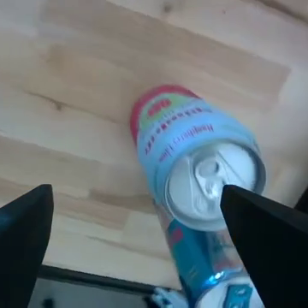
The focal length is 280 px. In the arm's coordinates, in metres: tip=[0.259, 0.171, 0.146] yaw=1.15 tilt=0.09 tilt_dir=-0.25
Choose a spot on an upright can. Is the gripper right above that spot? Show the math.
Upright can: at (201, 167)
Going straight down, the gripper lands at: (127, 97)
Gap right in the image ~ 0.033 m
Gap up in the image ~ -0.004 m
Image right, in the arm's axes = (cos(yaw), sin(yaw)) = (cos(1.15), sin(1.15)) = (0.408, 0.913)
Image up, in the arm's axes = (-sin(yaw), cos(yaw)) = (-0.913, 0.408)
Move = gap right * image right + gap up * image up = 0.033 * (0.408, 0.913) + (-0.004) * (-0.913, 0.408) = (0.017, 0.028) m
New position = tip + move = (0.259, 0.171) + (0.017, 0.028) = (0.276, 0.199) m
Distance to move = sqrt(0.017**2 + 0.028**2) = 0.033 m
Lined up (within 0.02 m)? 0.033 >= 0.02, so no
